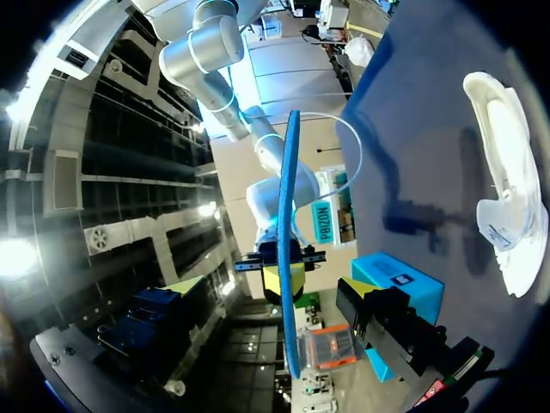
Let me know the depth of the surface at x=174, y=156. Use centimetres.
607.7 centimetres

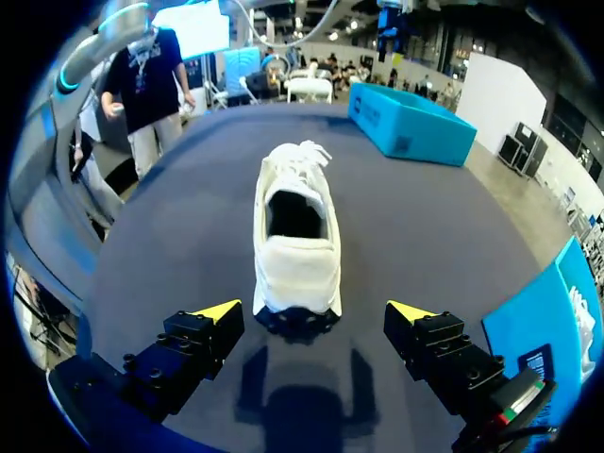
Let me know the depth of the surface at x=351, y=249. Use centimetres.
26.1 centimetres

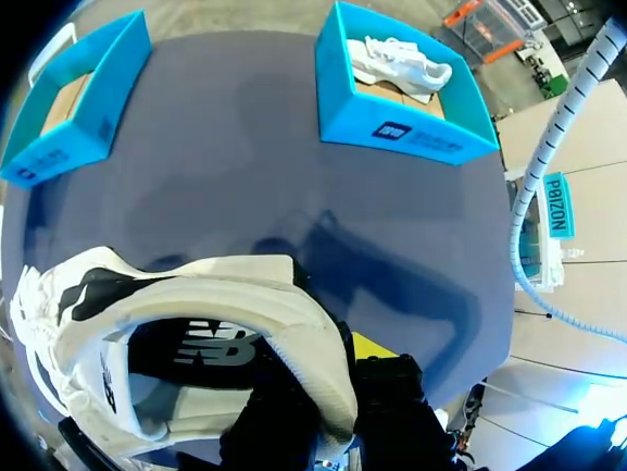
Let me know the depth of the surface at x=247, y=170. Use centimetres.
34.8 centimetres

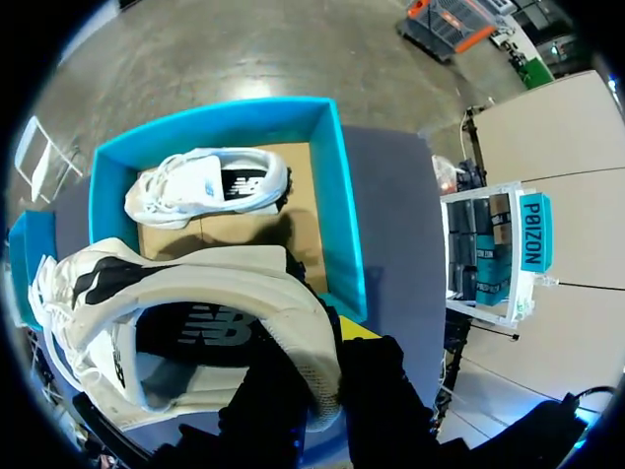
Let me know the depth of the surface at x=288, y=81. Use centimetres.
115.3 centimetres

